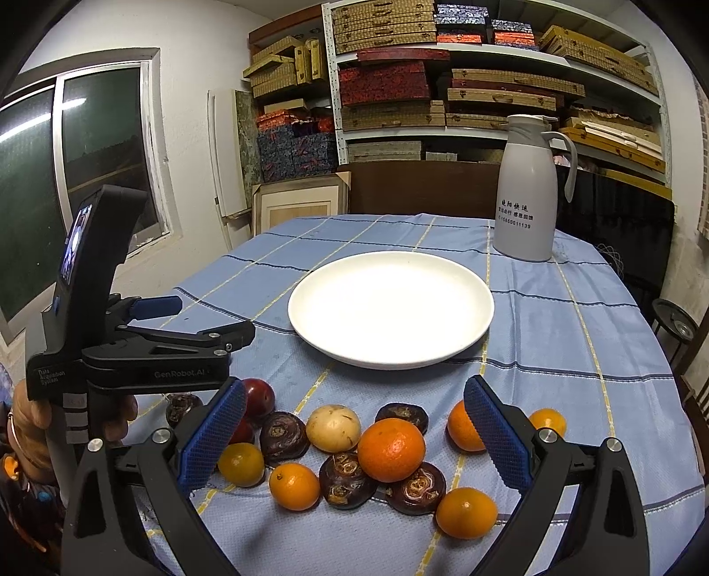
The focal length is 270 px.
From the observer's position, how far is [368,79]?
96.3 cm

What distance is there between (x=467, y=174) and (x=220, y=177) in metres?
1.344

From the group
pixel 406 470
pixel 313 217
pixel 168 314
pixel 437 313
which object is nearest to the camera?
pixel 406 470

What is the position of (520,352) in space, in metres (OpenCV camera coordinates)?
(0.185, 0.058, 0.266)

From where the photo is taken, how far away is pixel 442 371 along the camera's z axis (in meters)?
0.261

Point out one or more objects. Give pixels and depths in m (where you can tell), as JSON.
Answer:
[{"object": "empty white plate", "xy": [390, 306], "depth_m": 0.364}, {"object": "white thermos jug", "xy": [527, 191], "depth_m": 0.410}, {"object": "window", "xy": [67, 177]}, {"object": "pale round fruit", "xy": [333, 426], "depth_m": 0.188}]

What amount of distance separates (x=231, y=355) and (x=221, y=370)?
0.680 ft

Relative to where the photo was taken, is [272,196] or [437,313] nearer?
[437,313]

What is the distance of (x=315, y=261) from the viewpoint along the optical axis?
541mm

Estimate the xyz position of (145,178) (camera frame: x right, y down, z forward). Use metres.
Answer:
(-1.100, -0.644, 0.993)

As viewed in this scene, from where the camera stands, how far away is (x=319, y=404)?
24.1 cm

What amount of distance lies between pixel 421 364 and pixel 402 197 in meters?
1.205

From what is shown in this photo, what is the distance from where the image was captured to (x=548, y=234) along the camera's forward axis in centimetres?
43.7

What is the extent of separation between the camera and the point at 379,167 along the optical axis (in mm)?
1261

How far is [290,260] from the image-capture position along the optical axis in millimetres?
558

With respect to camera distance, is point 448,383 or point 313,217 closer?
point 448,383

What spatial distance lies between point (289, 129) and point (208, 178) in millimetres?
567

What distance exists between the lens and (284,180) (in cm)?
145.5
